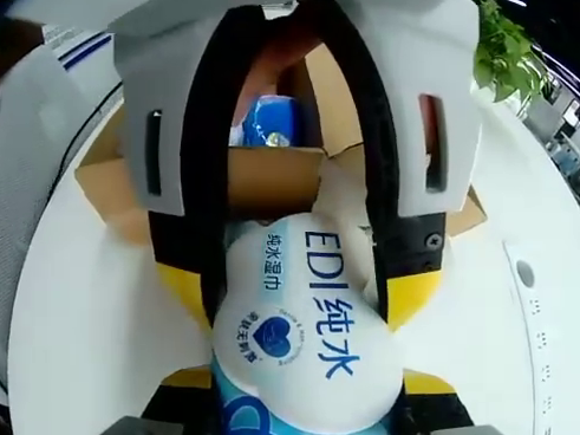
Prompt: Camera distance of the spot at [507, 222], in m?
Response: 0.243 m

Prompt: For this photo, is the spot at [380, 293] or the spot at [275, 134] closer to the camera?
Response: The spot at [380, 293]

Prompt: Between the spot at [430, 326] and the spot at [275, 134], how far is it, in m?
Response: 0.191 m

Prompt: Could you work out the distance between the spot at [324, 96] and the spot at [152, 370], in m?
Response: 0.226 m

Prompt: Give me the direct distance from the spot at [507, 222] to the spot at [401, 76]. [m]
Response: 0.334 m

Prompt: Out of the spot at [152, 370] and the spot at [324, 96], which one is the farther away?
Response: The spot at [324, 96]

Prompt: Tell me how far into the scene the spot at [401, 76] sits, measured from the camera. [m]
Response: 0.045 m

